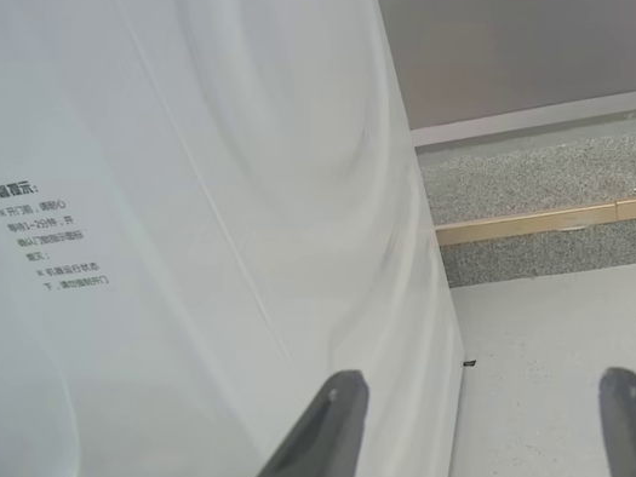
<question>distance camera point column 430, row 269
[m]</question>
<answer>0.687</answer>
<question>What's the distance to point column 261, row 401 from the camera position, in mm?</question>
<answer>310</answer>
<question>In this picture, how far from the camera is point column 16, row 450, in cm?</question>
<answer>38.9</answer>
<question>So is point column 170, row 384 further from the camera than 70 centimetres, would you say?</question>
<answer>no</answer>
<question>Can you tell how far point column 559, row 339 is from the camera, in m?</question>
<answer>0.777</answer>
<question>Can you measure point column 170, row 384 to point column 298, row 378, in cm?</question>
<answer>7.8</answer>
